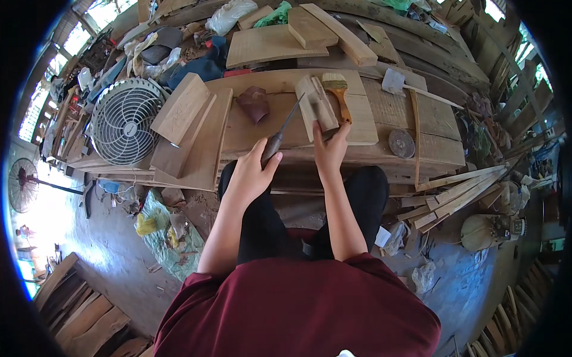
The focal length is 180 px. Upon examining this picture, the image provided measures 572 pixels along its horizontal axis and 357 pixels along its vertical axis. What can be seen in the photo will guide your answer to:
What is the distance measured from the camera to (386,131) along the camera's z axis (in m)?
0.490

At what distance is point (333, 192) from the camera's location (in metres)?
0.384

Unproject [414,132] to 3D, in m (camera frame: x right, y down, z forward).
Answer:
(0.429, -0.160, 0.493)

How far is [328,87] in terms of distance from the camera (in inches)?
18.60

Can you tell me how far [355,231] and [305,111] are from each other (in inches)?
12.27

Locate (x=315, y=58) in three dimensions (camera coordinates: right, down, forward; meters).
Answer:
(0.092, -0.389, 0.496)

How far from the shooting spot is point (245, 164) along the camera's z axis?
0.326 metres

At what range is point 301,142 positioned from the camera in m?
0.454

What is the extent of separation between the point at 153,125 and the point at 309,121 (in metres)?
0.376

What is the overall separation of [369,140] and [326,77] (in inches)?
8.86

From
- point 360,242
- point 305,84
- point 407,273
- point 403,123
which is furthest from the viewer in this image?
point 407,273

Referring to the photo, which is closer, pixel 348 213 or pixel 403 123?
pixel 348 213

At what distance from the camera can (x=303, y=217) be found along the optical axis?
1.047m

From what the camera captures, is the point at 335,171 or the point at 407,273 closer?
the point at 335,171

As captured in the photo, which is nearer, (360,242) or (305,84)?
(360,242)

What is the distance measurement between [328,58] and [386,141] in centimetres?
32.4

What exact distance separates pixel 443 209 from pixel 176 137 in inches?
43.48

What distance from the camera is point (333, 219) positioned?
389mm

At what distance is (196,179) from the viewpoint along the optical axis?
1.377 feet

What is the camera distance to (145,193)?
1.139m

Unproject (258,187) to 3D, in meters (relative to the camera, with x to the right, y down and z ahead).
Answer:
(-0.049, 0.017, 0.327)

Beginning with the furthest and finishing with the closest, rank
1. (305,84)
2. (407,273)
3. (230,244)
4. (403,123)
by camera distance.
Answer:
1. (407,273)
2. (403,123)
3. (305,84)
4. (230,244)

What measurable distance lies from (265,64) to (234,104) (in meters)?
0.224
